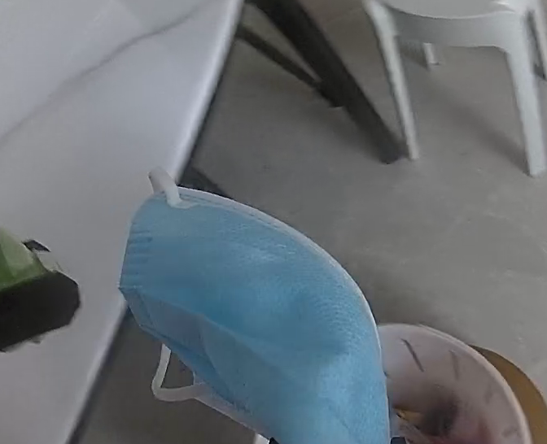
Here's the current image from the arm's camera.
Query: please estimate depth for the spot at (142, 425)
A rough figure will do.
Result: approx. 45 in
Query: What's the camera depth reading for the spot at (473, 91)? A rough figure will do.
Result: approx. 43 in
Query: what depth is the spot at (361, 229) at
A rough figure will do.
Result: approx. 42 in
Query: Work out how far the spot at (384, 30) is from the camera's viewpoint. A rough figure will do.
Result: approx. 31 in
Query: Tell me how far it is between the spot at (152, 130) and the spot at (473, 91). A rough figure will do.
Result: approx. 38 in
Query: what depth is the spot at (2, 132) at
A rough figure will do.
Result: approx. 19 in
